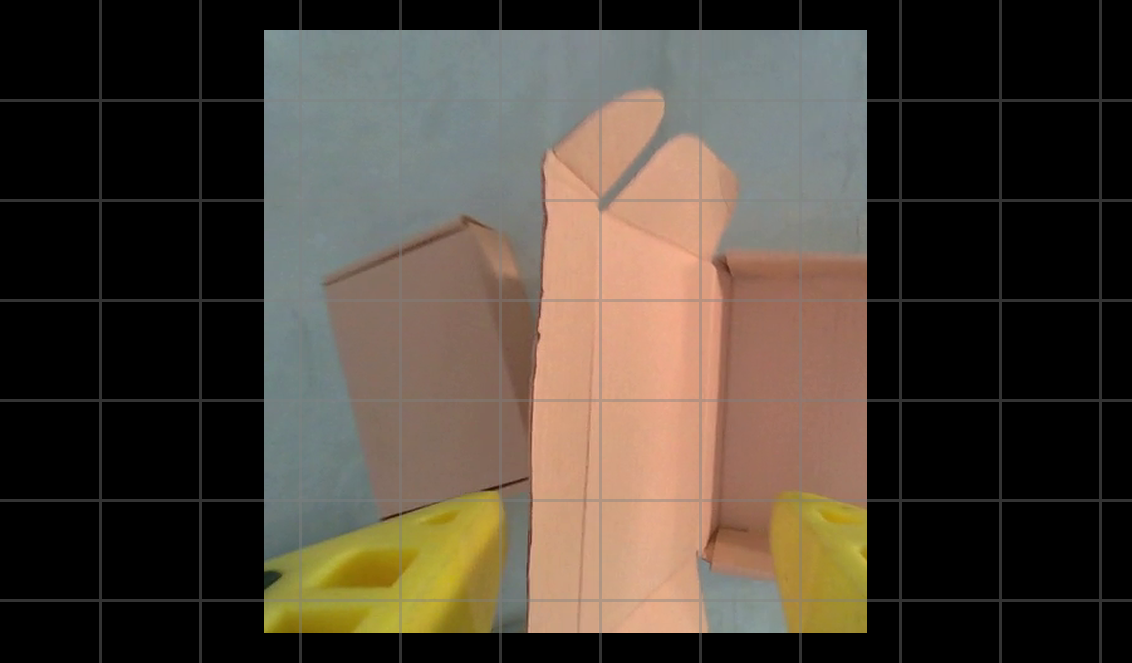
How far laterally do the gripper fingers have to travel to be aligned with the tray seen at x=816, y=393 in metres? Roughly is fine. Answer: 0.10 right
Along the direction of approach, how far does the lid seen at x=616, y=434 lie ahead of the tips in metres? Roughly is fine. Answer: 0.07
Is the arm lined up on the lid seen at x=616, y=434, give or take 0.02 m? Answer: No.
